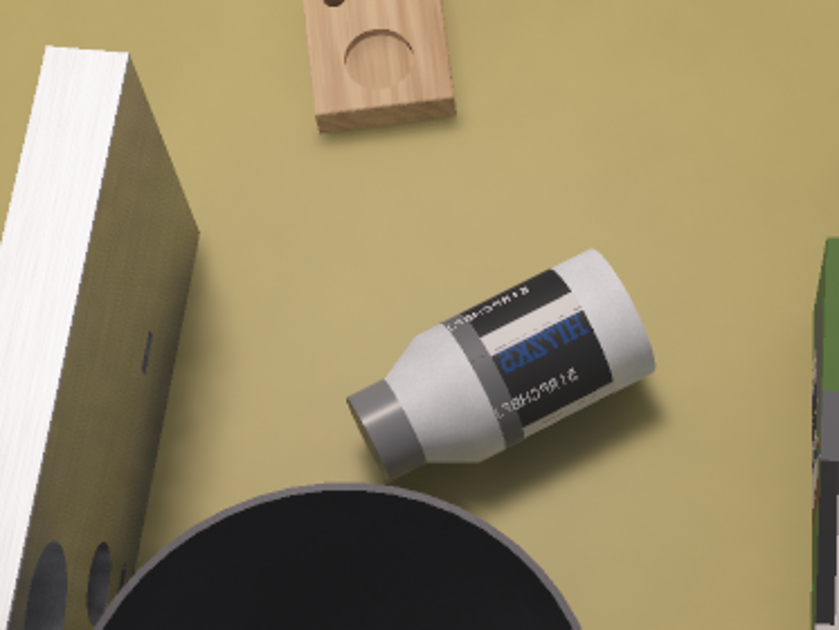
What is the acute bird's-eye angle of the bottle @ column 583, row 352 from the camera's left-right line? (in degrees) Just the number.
27
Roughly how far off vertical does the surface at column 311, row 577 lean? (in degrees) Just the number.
27
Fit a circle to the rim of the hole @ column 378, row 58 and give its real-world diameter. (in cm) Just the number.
2.4
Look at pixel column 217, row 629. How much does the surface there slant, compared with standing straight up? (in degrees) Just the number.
27
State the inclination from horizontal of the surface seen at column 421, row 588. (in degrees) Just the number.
63
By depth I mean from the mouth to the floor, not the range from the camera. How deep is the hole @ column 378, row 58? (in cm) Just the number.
0.4
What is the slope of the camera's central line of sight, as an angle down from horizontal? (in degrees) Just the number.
66
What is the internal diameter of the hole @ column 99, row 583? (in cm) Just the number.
2.5
